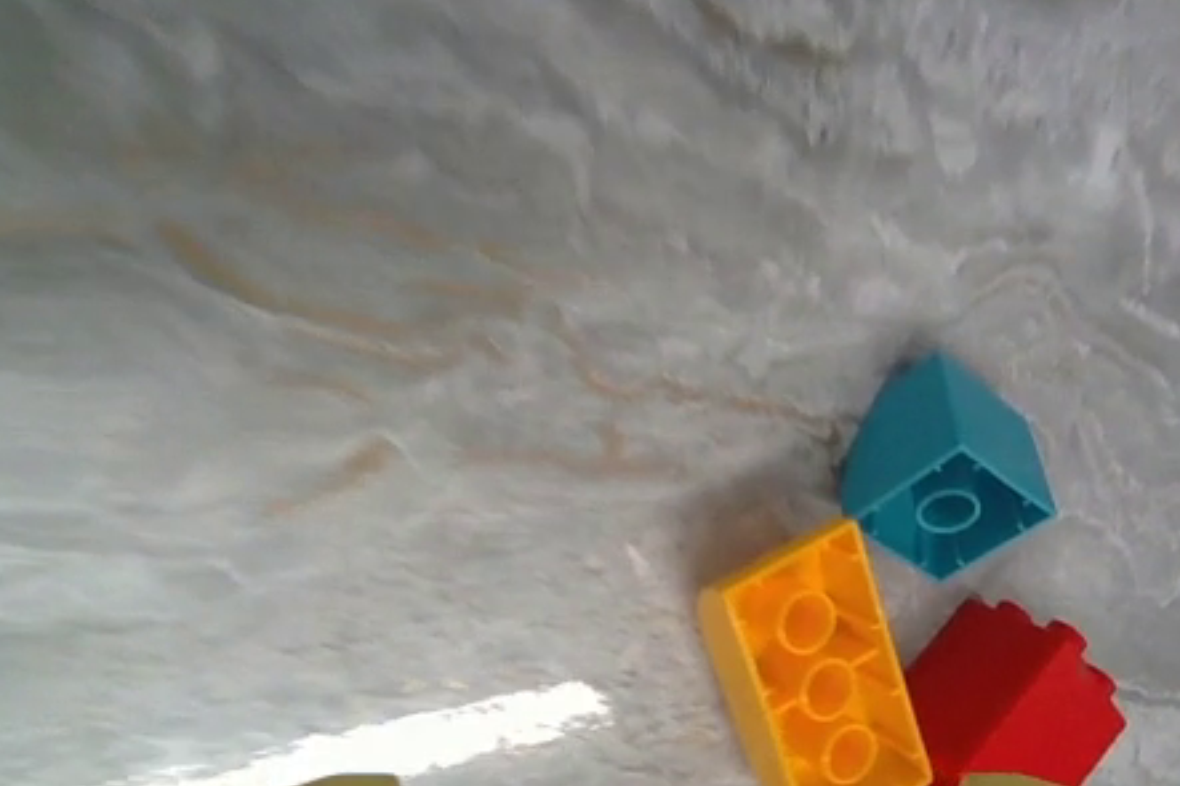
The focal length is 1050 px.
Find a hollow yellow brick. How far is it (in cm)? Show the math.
Location: (795, 627)
Endpoints: (736, 722), (899, 663)
Size in the image = sqrt((899 - 736)**2 + (722 - 663)**2) = 173 px
Physical size ~ 3.5 cm
Distance from the camera = focal length * physical size / size in the image = 1050 * 3.5 / 173 = 21.2 cm
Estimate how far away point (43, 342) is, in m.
0.16
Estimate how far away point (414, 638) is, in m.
0.19
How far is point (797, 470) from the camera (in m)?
0.22
